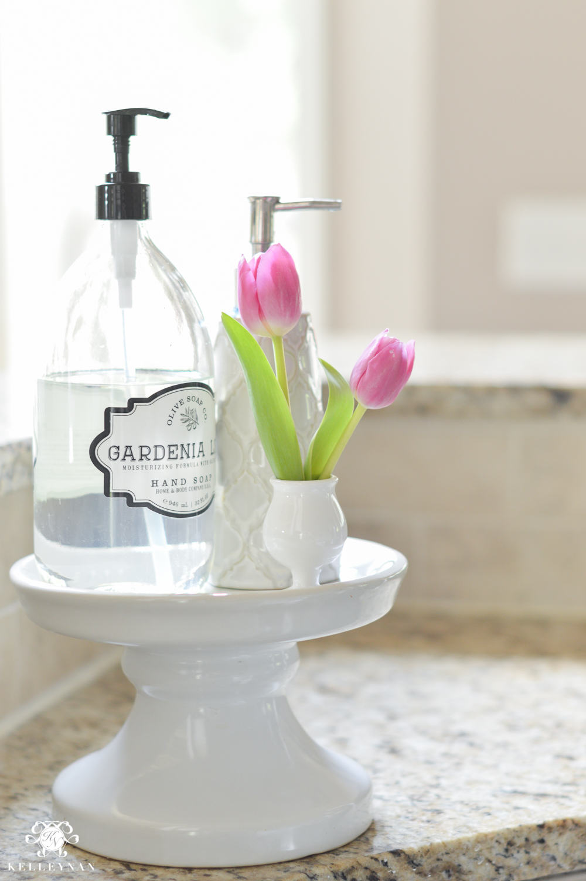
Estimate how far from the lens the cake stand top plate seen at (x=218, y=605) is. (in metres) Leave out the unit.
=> 0.752
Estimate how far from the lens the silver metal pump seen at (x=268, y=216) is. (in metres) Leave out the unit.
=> 0.827
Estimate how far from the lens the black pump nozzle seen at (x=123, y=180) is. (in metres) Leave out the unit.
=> 0.784
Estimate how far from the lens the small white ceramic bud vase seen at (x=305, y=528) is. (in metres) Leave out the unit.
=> 0.780
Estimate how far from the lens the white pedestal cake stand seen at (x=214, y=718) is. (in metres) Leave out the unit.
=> 0.825
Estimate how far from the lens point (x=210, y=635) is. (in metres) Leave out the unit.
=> 0.757
